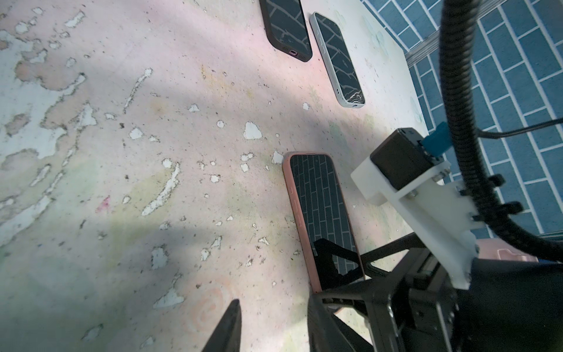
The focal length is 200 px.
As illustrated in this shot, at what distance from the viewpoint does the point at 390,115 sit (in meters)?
0.432

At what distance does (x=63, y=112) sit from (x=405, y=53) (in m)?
0.906

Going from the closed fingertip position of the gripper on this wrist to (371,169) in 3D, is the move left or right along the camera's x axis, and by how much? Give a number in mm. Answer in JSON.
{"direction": "right", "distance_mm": 60}

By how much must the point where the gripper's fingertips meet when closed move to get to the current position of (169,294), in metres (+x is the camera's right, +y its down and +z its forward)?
(-0.063, 0.007, 0.026)

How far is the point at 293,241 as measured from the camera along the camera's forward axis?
0.186 m

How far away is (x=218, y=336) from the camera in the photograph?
7.0 cm

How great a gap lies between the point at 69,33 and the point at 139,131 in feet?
0.221

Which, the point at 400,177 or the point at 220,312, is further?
the point at 220,312

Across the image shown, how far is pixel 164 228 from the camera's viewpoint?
0.127 m

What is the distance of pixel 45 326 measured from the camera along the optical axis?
0.090 metres

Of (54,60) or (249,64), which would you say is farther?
(249,64)

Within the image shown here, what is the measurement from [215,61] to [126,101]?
9.0cm

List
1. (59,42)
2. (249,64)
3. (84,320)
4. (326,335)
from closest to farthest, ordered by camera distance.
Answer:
(326,335) → (84,320) → (59,42) → (249,64)

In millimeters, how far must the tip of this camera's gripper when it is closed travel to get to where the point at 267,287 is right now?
68

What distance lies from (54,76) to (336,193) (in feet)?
0.776

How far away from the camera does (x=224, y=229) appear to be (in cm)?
15.0

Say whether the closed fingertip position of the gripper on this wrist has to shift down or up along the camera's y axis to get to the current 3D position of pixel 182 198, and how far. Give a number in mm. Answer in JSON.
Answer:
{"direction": "up", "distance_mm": 47}

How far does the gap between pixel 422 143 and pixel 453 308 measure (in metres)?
0.086

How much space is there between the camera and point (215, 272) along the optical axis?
138 millimetres

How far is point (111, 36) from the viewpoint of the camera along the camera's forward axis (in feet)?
0.452

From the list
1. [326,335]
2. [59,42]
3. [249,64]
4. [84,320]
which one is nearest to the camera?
[326,335]

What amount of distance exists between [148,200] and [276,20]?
9.99 inches

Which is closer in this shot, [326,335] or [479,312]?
[326,335]

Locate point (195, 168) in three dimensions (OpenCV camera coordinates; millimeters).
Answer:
(-59, -17, 149)

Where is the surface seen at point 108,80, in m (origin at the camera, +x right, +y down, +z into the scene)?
(-0.109, -0.069, 0.130)

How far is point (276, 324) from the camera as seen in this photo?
155 millimetres

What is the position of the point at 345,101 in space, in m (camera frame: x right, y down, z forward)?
(0.110, -0.130, 0.302)
